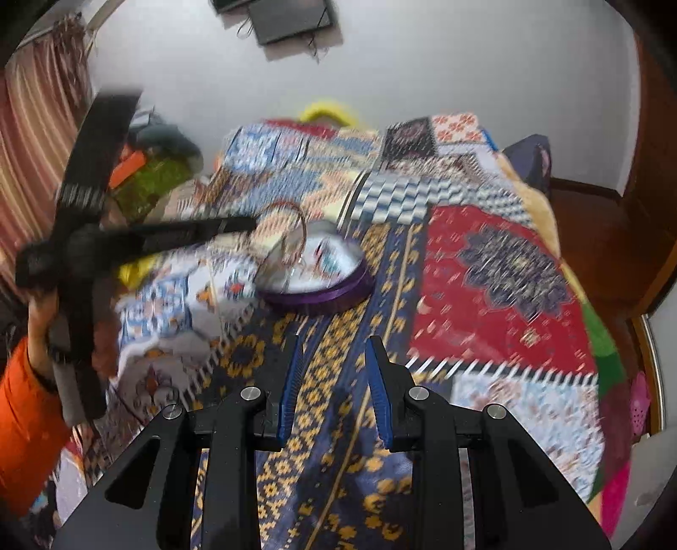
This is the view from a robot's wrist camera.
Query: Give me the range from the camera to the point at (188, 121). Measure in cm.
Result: Around 130.2 cm
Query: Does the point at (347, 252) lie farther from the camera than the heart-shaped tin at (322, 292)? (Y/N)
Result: Y
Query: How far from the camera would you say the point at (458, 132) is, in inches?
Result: Around 20.4 in
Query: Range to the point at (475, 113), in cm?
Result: Around 100.5 cm
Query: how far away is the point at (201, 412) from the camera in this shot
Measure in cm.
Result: Around 7.0 cm
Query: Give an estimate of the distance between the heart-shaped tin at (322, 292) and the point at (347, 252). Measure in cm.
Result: Around 5.3 cm
